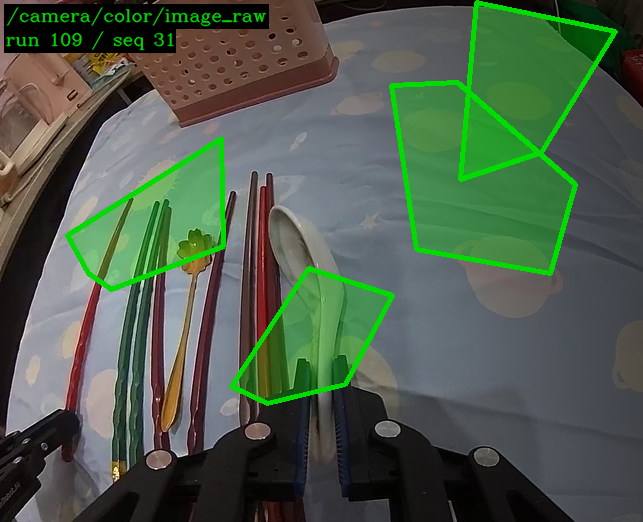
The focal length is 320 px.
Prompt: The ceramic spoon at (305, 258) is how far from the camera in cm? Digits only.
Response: 15.6

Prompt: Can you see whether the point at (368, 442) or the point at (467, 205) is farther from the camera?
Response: point at (467, 205)

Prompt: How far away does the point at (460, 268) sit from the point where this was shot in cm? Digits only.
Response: 13.5

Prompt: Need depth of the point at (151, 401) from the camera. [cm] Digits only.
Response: 14.7

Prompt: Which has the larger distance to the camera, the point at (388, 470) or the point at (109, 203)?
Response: point at (109, 203)

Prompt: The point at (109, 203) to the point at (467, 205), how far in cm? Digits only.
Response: 33.5

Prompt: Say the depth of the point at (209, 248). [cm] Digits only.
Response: 18.6

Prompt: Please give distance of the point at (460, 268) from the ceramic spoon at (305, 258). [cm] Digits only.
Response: 7.3

